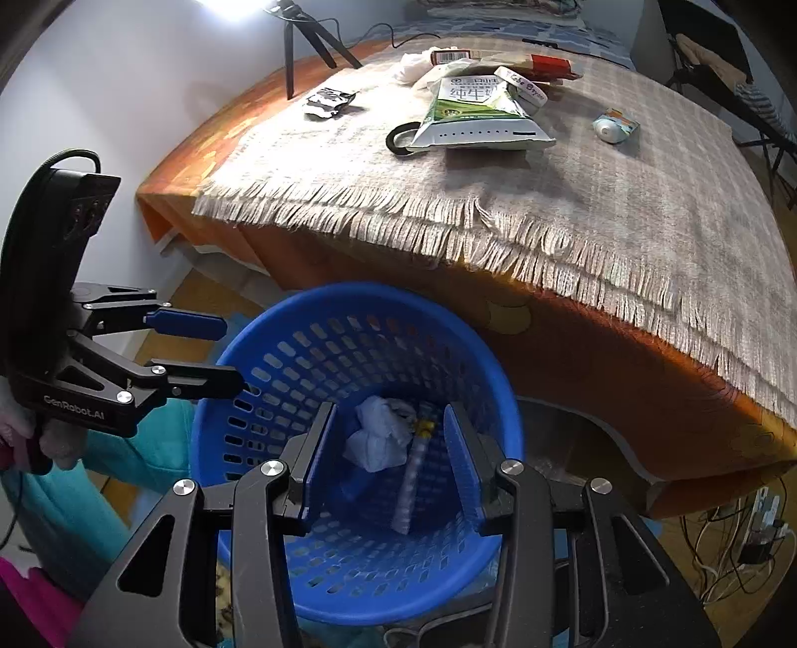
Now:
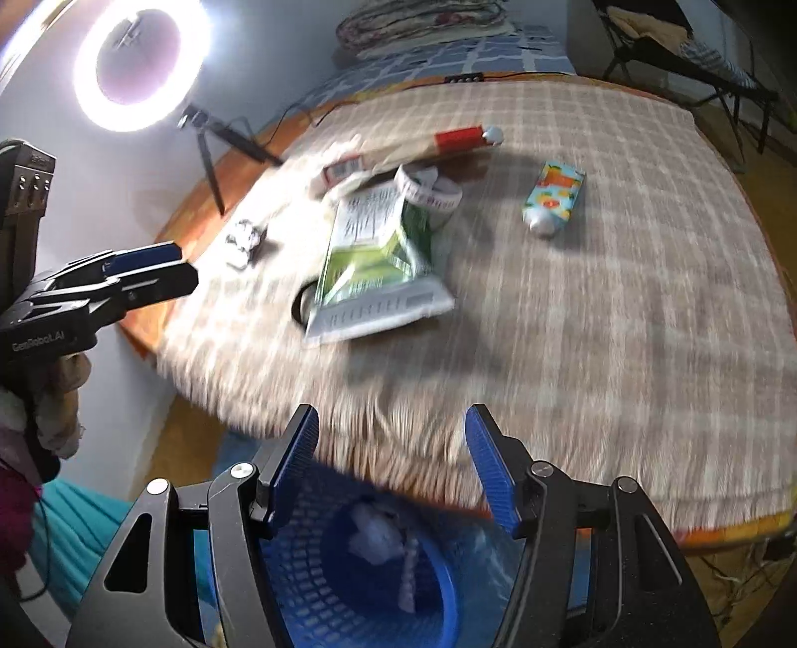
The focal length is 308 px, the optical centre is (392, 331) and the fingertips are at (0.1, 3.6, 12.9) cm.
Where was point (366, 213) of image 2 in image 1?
[469, 87]
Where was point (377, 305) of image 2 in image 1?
[487, 132]
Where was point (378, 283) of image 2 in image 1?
[489, 117]
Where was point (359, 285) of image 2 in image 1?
[470, 117]
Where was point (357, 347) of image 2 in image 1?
[454, 168]
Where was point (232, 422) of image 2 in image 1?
[295, 223]
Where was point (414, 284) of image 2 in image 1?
[523, 120]
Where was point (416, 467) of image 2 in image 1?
[515, 254]
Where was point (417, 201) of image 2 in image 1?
[518, 85]
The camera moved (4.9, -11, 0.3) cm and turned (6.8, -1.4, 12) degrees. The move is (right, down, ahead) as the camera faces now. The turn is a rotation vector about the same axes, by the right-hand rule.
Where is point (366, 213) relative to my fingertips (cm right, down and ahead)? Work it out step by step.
Match in image 1: (469, 87)
Lens distortion: too large to triangulate
Depth by eye ≈ 22.3 cm
Right of the camera ≈ -1.9 cm
Down from the camera ≈ -9.0 cm
From the fingertips = (right, down, depth) − fingertips = (-1.9, -9.0, 22.3) − (0.1, 3.6, 12.9) = (-2.0, -12.6, 9.4) cm
Between the fingers? no
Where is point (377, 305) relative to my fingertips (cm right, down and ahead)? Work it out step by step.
Match in image 1: (487, 132)
Lens distortion: too large to triangulate
Depth by eye ≈ 17.5 cm
Right of the camera = (x − centre x) × depth / focal length = (377 − 392) × 17.5 / 308 = -0.9 cm
Down from the camera = (y − centre y) × depth / focal length = (305 − 331) × 17.5 / 308 = -1.5 cm
From the fingertips = (right, down, depth) − fingertips = (-0.9, -1.5, 17.5) − (0.1, 3.6, 12.9) = (-1.0, -5.1, 4.6) cm
Between the fingers? no
